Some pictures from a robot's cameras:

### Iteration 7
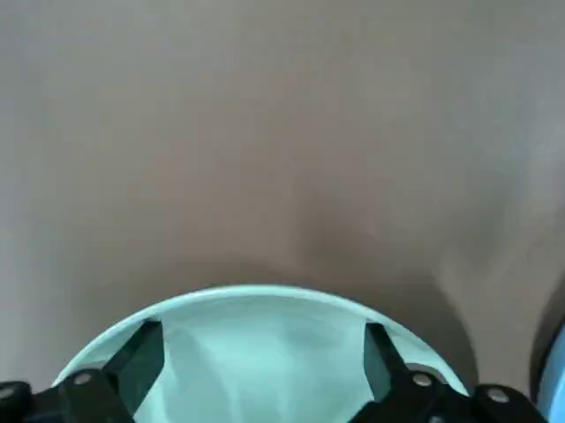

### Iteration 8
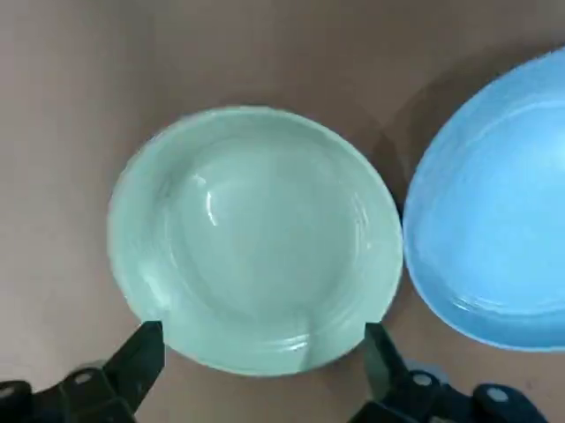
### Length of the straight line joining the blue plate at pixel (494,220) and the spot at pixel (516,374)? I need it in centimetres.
The Euclidean distance from the blue plate at pixel (494,220) to the spot at pixel (516,374) measures 14.7 cm.

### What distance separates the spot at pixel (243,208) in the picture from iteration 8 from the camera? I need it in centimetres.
The range from the camera to the spot at pixel (243,208) in the picture from iteration 8 is 25.7 cm.

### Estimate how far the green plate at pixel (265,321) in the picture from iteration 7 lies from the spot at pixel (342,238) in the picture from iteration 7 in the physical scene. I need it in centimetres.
From the spot at pixel (342,238) in the picture from iteration 7 to the green plate at pixel (265,321) in the picture from iteration 7 it is 5.0 cm.

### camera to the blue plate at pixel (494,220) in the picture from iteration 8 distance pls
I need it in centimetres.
The blue plate at pixel (494,220) in the picture from iteration 8 sits 24.4 cm from the camera.

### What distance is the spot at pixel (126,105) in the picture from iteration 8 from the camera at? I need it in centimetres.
The picture puts the spot at pixel (126,105) in the picture from iteration 8 at a depth of 24.1 cm.

